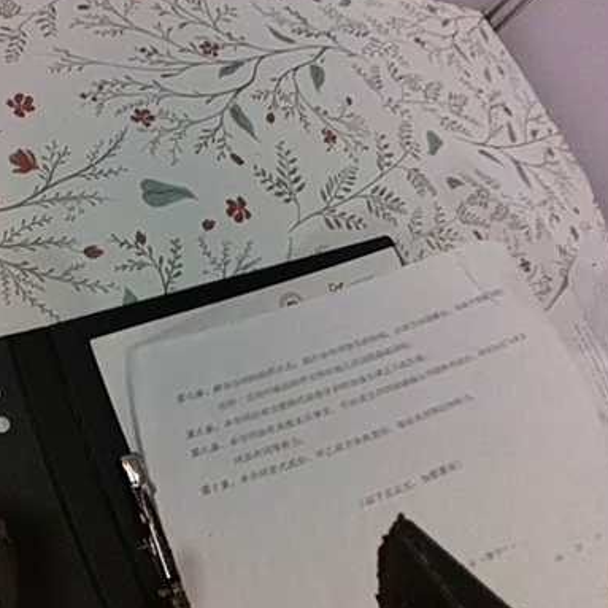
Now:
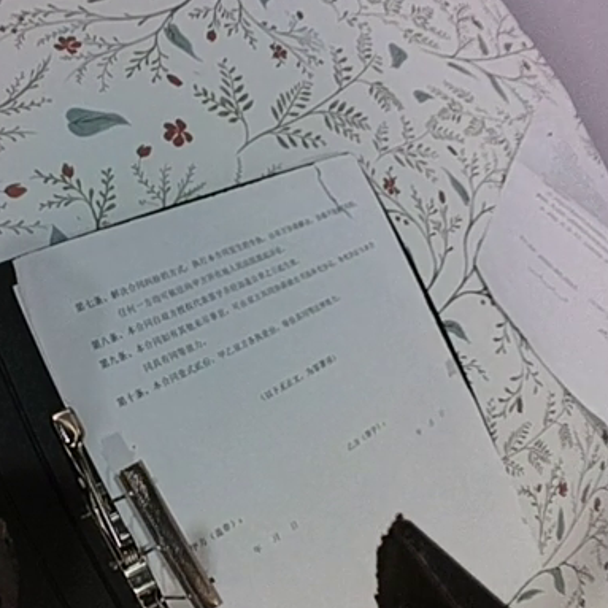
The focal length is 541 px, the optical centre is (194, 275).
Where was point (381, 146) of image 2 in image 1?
[415, 230]
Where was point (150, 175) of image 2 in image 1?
[212, 247]
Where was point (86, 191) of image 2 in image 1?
[156, 258]
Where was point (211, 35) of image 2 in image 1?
[270, 117]
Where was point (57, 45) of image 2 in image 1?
[134, 116]
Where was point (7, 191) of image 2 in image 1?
[85, 251]
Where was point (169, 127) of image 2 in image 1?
[230, 204]
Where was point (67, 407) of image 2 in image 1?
[132, 451]
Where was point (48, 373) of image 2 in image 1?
[116, 420]
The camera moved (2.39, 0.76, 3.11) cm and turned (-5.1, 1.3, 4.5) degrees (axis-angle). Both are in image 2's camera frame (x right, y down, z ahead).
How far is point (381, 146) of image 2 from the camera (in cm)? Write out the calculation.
Same point in image 1: (415, 230)
Lens distortion: too large to triangulate
Depth by eye: about 33.7 cm
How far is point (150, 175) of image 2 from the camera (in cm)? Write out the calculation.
Same point in image 1: (212, 247)
Lens distortion: small
Without the rotation = (212, 247) rotated by (5.1, -1.3, -4.5) degrees = (196, 198)
Parallax in x = 196 - 150 = 46 px
Pixels from centre = 196 - 194 = 2 px
Depth = (focal length * move right - pixels from centre * move ahead) / parallax = (541 * 2.39 - 2 * 3.11) / 46 = (1292.99 - 6.22) / 46 = 1286.77 / 46 = 28.0 cm
